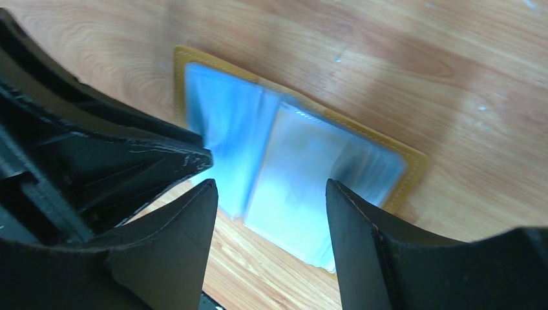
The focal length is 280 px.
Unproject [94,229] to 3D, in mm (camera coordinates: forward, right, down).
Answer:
(142, -91, 39)

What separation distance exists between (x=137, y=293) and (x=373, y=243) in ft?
0.197

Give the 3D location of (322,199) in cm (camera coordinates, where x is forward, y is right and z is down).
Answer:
(16.4, 3.0, 2.7)

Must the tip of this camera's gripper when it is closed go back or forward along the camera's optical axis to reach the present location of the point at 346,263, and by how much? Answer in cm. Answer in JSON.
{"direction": "back", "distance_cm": 4.7}

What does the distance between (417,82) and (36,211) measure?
179mm

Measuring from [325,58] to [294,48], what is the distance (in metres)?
0.018

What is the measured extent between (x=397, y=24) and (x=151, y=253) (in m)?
0.132

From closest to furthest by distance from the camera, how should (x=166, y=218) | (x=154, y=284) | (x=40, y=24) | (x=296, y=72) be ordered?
(x=154, y=284) → (x=166, y=218) → (x=296, y=72) → (x=40, y=24)

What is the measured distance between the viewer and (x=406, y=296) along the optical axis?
2.41 inches

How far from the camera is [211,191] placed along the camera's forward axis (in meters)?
0.132

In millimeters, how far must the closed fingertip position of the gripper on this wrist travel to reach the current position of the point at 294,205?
35

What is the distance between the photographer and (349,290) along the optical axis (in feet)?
0.325

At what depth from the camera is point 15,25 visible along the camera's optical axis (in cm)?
12.3

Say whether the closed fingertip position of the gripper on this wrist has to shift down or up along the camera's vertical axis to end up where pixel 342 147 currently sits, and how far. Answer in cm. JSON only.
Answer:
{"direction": "up", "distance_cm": 2.1}

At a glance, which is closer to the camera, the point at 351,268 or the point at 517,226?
the point at 351,268

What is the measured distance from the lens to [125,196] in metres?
0.157

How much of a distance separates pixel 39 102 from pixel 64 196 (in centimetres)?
4.3

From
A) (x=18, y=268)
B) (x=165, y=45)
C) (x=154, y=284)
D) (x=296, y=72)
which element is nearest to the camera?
(x=18, y=268)

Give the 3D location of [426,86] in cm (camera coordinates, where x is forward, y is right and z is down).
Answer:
(12.7, 7.2, -3.1)

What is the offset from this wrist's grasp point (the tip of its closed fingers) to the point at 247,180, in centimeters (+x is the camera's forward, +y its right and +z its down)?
(3.7, -1.0, 0.0)

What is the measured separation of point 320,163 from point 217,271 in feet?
0.531

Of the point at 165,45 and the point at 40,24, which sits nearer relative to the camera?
the point at 165,45

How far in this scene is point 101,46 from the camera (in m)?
0.223

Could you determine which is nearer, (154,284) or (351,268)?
(154,284)

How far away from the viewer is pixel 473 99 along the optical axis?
12.0 centimetres

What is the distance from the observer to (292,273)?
8.27 inches

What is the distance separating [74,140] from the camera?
12.3 cm
